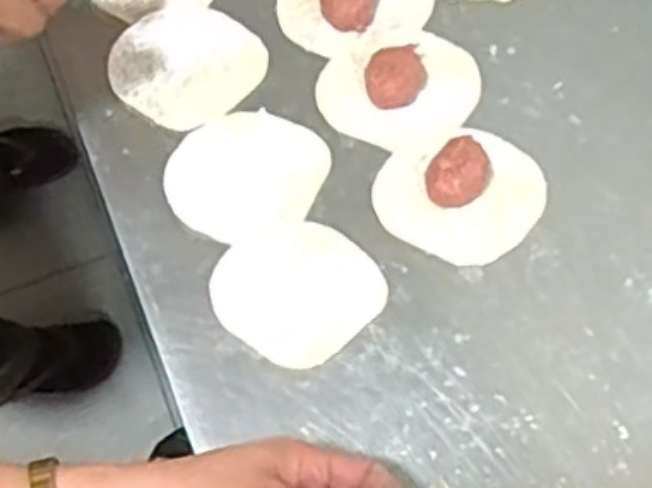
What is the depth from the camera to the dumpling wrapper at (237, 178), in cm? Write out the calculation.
Opposite edges: (164, 170), (331, 169)
Actual span across the line of sight ≈ 9.2 cm
Apparent span = √((331 − 164)² + (170 − 169)²) = 167 px
Focal length ≈ 970 px
Depth = focal length × actual span ÷ apparent span = 970 × 9.2 ÷ 167 = 53.4 cm
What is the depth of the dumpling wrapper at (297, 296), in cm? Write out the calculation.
Opposite edges: (232, 245), (346, 346)
Actual span across the line of sight ≈ 8.0 cm
Apparent span = √((346 − 232)² + (346 − 245)²) = 152 px
Depth = focal length × actual span ÷ apparent span = 970 × 8.0 ÷ 152 = 51.1 cm
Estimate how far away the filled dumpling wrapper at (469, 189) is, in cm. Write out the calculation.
Opposite edges: (370, 197), (547, 197)
Actual span across the line of sight ≈ 9.4 cm
Apparent span = 547 − 370 = 177 px
Depth = focal length × actual span ÷ apparent span = 970 × 9.4 ÷ 177 = 51.5 cm
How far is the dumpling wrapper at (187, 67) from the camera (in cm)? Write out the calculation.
Opposite edges: (127, 27), (240, 103)
Actual span across the line of sight ≈ 7.9 cm
Apparent span = √((240 − 127)² + (103 − 27)²) = 136 px
Depth = focal length × actual span ÷ apparent span = 970 × 7.9 ÷ 136 = 56.3 cm
